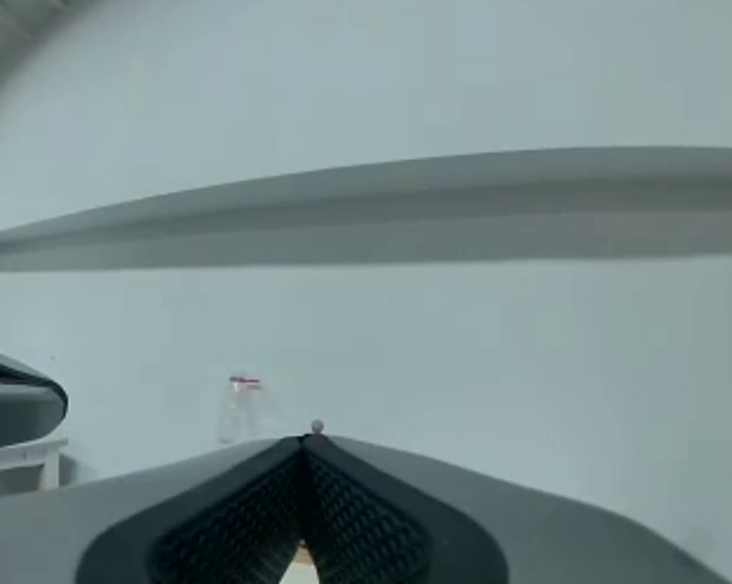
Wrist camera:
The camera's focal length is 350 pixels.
the surface at column 442, row 343 distance to camera:
71 centimetres
camera depth of the surface at column 597, row 388:
63 centimetres
the surface at column 52, row 71 z distance from camera:
113 centimetres
spatial distance the surface at column 428, row 85 to the surface at column 615, row 226:
47 centimetres
the surface at column 428, row 85 distance from lens:
63 centimetres
the surface at column 425, row 435 depth (from camera):
69 centimetres
